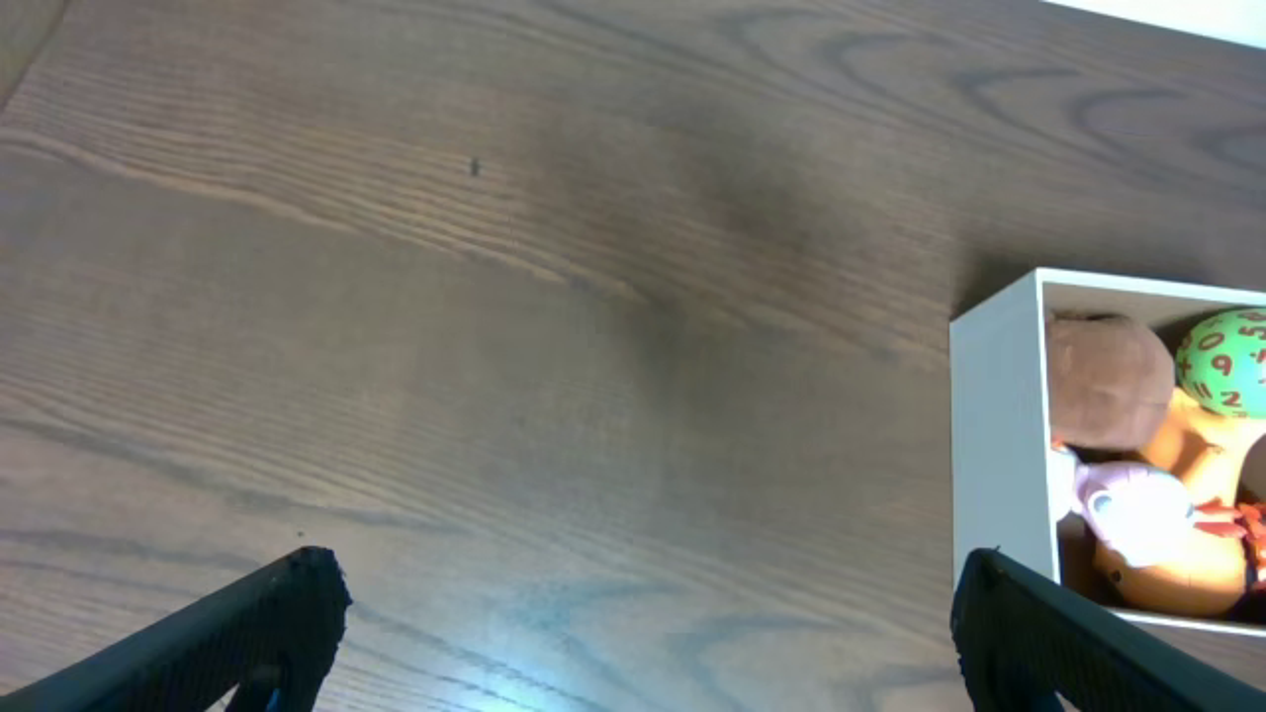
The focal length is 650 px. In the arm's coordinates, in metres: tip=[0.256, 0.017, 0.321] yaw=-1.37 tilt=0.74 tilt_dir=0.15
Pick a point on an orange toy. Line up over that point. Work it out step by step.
Orange toy: pixel (1201, 444)
Going straight down, the gripper lands at: (608, 552)
Error right in the picture ~ 0.356 m
Error up in the picture ~ 0.067 m
Picture right, in the arm's axes = (cos(yaw), sin(yaw)) = (cos(-1.37), sin(-1.37)) = (0.199, -0.980)
Picture up, in the arm's axes = (-sin(yaw), cos(yaw)) = (0.980, 0.199)
Move = error right * picture right + error up * picture up = 0.356 * (0.199, -0.980) + 0.067 * (0.980, 0.199) = (0.137, -0.336) m
New position = tip + move = (0.256, 0.017) + (0.137, -0.336) = (0.393, -0.319) m
Length of the move = sqrt(0.137**2 + (-0.336)**2) = 0.363 m
Lined up before moving (within 0.02 m)? 0.363 >= 0.02, so no
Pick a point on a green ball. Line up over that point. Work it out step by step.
Green ball: pixel (1219, 358)
Going straight down, the gripper lands at: (608, 552)
Error right in the picture ~ 0.347 m
Error up in the picture ~ 0.112 m
Picture right, in the arm's axes = (cos(yaw), sin(yaw)) = (cos(-1.37), sin(-1.37)) = (0.199, -0.980)
Picture up, in the arm's axes = (-sin(yaw), cos(yaw)) = (0.980, 0.199)
Move = error right * picture right + error up * picture up = 0.347 * (0.199, -0.980) + 0.112 * (0.980, 0.199) = (0.179, -0.318) m
New position = tip + move = (0.256, 0.017) + (0.179, -0.318) = (0.435, -0.301) m
Length of the move = sqrt(0.179**2 + (-0.318)**2) = 0.365 m
Lined up before moving (within 0.02 m)? 0.365 >= 0.02, so no
